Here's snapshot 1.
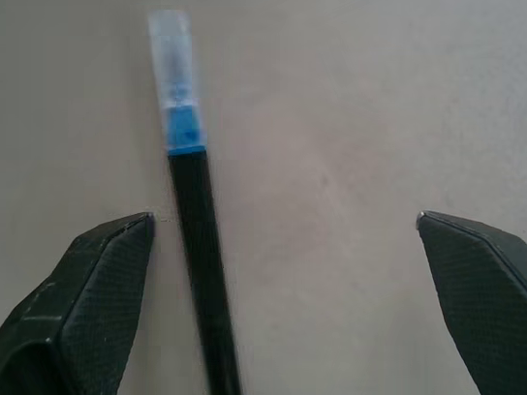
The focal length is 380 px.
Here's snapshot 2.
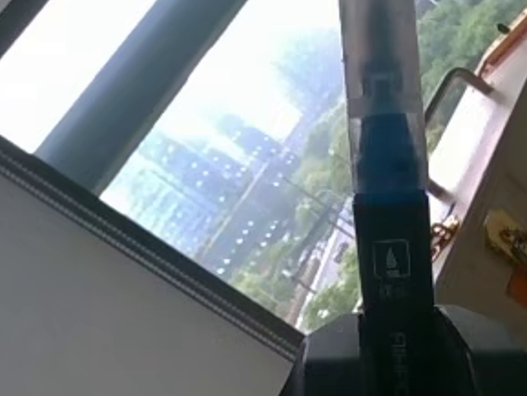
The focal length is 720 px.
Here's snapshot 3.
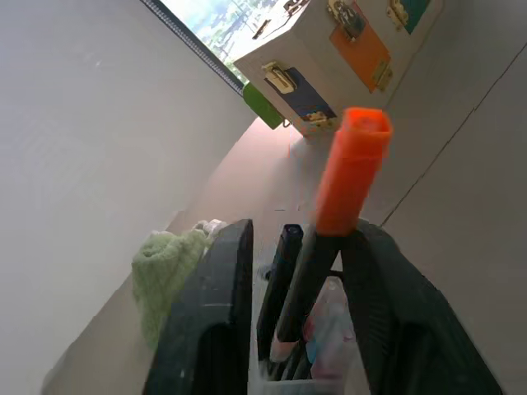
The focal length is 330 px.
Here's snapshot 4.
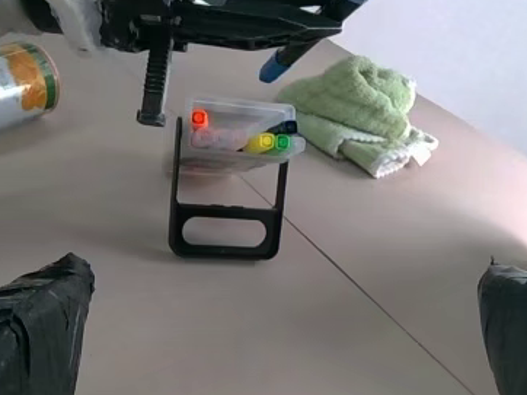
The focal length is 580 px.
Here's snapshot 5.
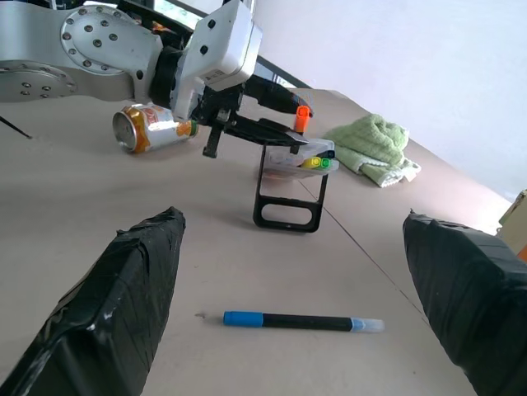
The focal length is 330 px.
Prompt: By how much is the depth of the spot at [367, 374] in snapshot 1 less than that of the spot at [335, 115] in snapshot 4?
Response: 43.2 cm.

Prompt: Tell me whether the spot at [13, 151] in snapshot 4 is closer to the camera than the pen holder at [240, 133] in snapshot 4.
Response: No.

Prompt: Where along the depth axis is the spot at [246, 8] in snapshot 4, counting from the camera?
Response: Around 28.2 cm.

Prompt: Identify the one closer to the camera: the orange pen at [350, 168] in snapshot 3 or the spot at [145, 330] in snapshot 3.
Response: The orange pen at [350, 168] in snapshot 3.

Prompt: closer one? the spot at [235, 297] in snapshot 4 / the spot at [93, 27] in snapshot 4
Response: The spot at [93, 27] in snapshot 4.

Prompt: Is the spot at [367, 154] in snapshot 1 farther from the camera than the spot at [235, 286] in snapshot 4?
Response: No.

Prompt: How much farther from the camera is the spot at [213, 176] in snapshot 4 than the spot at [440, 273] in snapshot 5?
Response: 37.9 cm.

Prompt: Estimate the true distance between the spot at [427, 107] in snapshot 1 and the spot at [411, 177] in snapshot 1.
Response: Around 2.3 cm.

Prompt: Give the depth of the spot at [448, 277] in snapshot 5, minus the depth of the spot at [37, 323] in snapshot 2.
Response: -53.3 cm.

